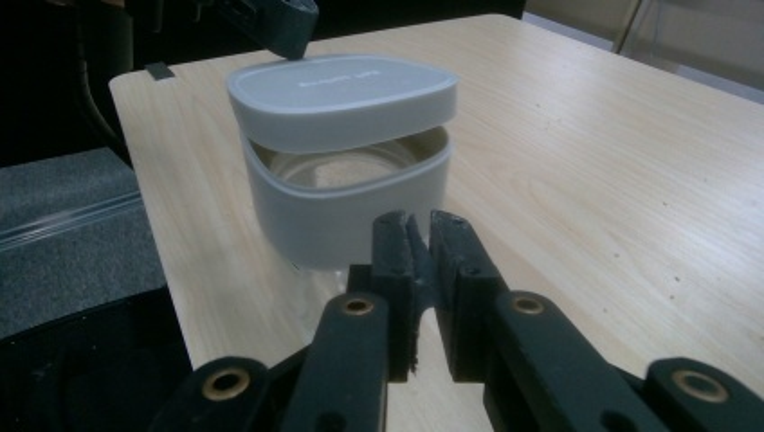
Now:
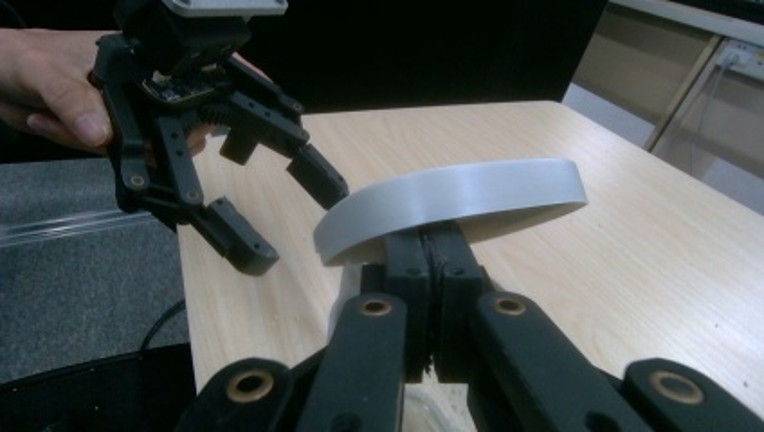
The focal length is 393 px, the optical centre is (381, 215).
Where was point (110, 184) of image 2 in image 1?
[81, 182]
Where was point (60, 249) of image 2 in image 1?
[42, 250]
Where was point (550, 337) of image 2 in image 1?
on the gripper
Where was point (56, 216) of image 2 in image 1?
[31, 220]
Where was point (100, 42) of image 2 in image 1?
moved
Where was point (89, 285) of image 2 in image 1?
[78, 278]
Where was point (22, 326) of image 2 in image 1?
[20, 325]
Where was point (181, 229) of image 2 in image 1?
[134, 156]
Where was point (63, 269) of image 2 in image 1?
[50, 267]
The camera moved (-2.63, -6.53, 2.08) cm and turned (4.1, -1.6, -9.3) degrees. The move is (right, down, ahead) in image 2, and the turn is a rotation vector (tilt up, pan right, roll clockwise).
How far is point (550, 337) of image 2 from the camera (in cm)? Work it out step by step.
Same point in image 1: it moves with the camera, so can't triangulate
Estimated depth ≈ 5.9 cm
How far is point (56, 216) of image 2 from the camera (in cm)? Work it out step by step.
Same point in image 1: (31, 220)
Lens distortion: small
Corrected for the turn = (31, 220) rotated by (-4.1, 1.6, 9.3) degrees = (52, 193)
Parallax in y = 193 − 216 = -23 px
Pixels from centre = 193 − 215 = -22 px
Depth = (focal length × move down − pixels from centre × move ahead) ÷ parallax = (393 × (-6.53) − (-22) × 2.08) ÷ (-23) = (-2566.29 − (-45.76)) ÷ (-23) = -2520.53 ÷ (-23) = 109.6 cm
